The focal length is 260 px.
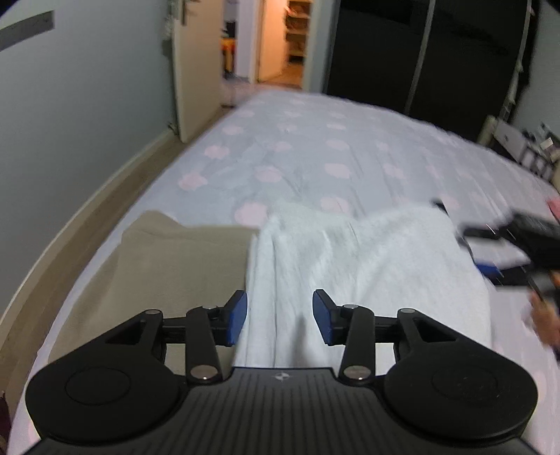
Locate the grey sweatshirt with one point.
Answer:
(350, 273)

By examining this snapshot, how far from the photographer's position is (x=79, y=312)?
0.248m

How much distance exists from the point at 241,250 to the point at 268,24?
3643 mm

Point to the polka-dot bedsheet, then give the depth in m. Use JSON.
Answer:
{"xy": [315, 151], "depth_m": 0.733}

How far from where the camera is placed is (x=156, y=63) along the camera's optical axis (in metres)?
1.272

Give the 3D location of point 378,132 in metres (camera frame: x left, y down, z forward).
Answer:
(-0.365, -0.387, 0.902)

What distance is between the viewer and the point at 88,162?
1.069 meters

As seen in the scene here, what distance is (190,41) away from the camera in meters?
1.372

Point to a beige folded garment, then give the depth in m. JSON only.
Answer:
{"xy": [175, 266], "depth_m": 0.314}

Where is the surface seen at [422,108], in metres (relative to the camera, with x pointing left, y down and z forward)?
(-1.198, -1.073, 1.828)

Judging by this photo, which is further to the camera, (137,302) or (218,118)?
(218,118)

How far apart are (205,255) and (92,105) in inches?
50.24

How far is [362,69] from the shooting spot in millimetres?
1763

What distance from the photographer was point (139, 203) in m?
0.519

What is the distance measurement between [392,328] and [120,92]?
1626 mm

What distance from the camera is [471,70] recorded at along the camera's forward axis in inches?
56.39

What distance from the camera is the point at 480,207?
65.3cm

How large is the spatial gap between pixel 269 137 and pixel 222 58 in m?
1.851

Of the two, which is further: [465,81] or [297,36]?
[297,36]
